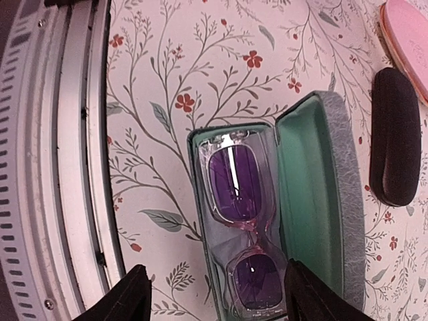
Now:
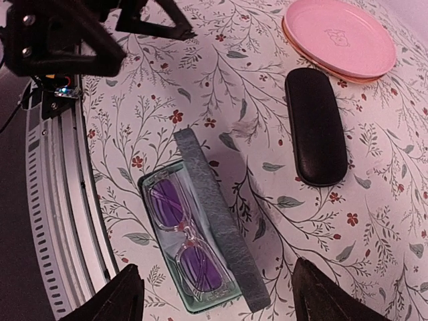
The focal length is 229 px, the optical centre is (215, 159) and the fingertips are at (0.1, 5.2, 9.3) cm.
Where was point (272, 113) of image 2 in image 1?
[357, 103]
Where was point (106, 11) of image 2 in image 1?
out of view
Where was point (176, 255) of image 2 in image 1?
[231, 261]
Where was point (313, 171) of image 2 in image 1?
[388, 186]
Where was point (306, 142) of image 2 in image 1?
[393, 153]
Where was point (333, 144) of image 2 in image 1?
[412, 166]
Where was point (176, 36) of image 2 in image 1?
out of view
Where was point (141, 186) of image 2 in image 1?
[191, 143]
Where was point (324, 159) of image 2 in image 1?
[403, 178]
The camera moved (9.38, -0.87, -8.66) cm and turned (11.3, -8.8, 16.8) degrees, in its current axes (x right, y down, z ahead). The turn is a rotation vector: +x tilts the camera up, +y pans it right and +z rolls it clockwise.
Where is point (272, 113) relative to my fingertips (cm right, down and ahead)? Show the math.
In image 1: (357, 103)
Lens distortion: too large to triangulate
Estimated depth ≈ 28.4 cm
Right of the camera ≈ 7.4 cm
Down from the camera ≈ -5.9 cm
From the fingertips = (right, down, depth) − fingertips = (7.4, -5.9, 28.4) − (0.1, 5.2, 9.3) = (7.3, -11.1, 19.1) cm
If I closed now, would that point be between the fingertips? no
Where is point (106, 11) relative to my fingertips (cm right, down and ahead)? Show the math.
In image 1: out of view, so can't triangulate
Estimated depth ≈ 16.8 cm
Right of the camera ≈ -10.3 cm
Down from the camera ≈ -14.0 cm
From the fingertips = (right, down, depth) − fingertips = (-10.3, -14.0, 16.8) − (0.1, 5.2, 9.3) = (-10.4, -19.2, 7.5) cm
If I closed now, would that point be between the fingertips? no
